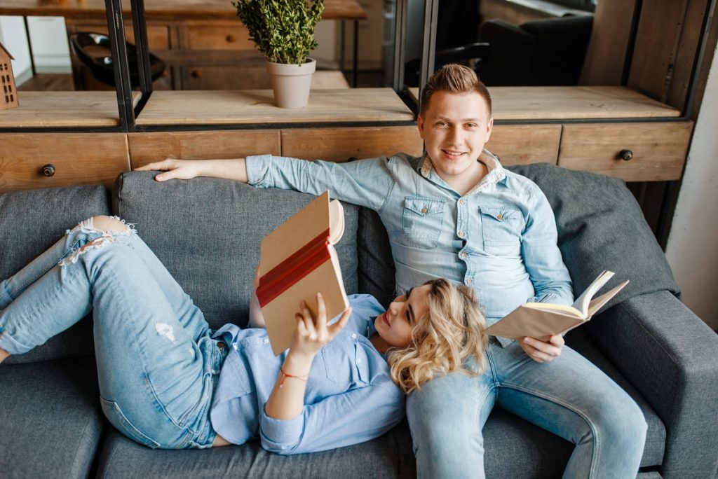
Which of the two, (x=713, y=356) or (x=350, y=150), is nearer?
(x=713, y=356)

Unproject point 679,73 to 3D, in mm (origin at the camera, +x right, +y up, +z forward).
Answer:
(1152, 597, 2373)

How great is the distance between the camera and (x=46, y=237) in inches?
72.6

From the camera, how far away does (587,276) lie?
6.34 ft

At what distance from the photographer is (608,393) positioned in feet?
5.20

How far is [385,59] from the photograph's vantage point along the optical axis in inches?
237

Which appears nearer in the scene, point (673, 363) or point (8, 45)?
point (673, 363)

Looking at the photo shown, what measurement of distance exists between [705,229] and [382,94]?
1.33 m

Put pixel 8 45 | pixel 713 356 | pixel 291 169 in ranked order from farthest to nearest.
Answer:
pixel 8 45
pixel 291 169
pixel 713 356

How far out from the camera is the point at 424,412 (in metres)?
1.52

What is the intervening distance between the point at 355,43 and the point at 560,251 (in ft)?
9.21

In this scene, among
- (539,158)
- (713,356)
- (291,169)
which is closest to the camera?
(713,356)

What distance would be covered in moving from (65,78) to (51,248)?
4538 mm

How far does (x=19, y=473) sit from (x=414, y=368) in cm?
92

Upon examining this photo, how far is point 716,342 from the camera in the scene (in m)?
1.69

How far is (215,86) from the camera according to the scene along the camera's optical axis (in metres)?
4.56

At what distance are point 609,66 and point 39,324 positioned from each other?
2433 millimetres

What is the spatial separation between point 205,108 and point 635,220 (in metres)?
1.44

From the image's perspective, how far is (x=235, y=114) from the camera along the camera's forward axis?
7.11 feet

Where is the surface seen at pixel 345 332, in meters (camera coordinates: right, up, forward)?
(-0.04, -0.24, 1.72)

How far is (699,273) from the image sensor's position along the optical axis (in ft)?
8.49

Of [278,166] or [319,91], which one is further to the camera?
[319,91]

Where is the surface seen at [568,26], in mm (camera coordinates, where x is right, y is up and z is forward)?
(984, 1003, 3098)
